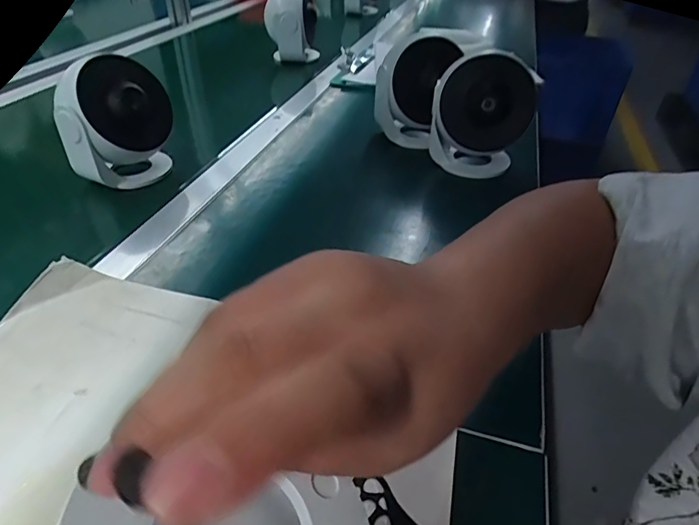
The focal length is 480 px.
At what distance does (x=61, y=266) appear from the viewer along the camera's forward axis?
1.317 feet

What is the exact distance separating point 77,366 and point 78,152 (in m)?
0.28

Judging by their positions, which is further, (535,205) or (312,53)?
(312,53)

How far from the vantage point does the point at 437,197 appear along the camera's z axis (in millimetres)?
619

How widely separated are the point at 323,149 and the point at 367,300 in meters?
0.52

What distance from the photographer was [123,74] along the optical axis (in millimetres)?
525

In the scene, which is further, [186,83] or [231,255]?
[186,83]

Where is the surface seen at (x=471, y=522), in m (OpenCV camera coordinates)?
(0.076, 0.161, 0.296)

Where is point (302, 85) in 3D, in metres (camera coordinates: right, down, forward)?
(-0.097, -0.368, 0.990)

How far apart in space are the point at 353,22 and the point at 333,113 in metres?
0.83

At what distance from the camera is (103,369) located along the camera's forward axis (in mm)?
338

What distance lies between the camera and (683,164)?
2.03 m

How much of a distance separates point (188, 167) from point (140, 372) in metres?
1.19

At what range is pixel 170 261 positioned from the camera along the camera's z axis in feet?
1.44

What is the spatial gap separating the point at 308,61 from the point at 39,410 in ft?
2.85

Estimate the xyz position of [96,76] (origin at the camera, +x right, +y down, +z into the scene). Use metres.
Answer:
(-0.267, -0.196, 0.502)

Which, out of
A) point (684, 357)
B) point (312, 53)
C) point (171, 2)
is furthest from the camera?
point (171, 2)

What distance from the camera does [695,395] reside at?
0.23m

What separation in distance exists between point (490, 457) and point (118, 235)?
1.554ft

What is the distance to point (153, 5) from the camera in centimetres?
169.2

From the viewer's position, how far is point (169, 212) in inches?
24.67

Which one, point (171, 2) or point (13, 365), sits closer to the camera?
point (13, 365)

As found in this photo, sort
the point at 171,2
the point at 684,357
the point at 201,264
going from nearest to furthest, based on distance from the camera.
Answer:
the point at 684,357
the point at 201,264
the point at 171,2
